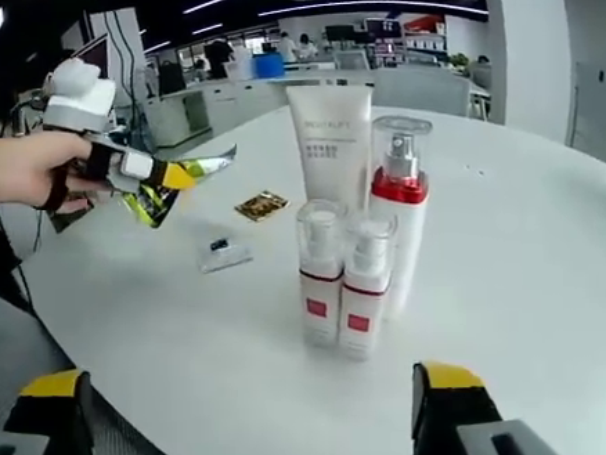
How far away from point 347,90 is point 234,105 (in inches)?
110.94

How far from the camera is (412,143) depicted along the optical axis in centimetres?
17.0

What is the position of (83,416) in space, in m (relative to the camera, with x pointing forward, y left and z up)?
(0.056, 0.064, -0.059)

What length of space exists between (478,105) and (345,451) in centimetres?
280.9

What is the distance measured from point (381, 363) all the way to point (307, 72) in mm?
3026

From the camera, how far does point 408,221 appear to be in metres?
0.187

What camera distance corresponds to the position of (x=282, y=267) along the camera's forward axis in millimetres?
311

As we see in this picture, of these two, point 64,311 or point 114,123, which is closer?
point 64,311

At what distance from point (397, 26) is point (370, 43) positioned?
56.6 centimetres

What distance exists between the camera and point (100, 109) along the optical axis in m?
0.206

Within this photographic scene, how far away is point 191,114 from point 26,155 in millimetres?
3420

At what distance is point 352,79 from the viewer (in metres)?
2.190

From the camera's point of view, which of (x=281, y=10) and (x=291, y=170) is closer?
(x=291, y=170)

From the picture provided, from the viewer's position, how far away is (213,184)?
0.520 metres

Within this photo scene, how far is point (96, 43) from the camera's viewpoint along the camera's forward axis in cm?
44.1

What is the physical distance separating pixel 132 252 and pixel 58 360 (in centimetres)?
18.7

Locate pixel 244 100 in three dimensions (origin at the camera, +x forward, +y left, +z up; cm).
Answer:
(259.8, 52.9, 124.5)

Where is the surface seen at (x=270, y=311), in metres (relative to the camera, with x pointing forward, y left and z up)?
(0.261, 0.029, -0.078)

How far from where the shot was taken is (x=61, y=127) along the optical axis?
184 millimetres

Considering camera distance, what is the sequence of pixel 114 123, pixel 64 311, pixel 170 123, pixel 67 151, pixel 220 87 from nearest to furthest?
pixel 67 151
pixel 64 311
pixel 114 123
pixel 220 87
pixel 170 123

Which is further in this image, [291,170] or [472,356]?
[291,170]

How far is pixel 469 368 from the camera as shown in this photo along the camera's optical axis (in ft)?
0.626

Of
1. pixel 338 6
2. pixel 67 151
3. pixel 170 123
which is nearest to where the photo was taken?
pixel 67 151
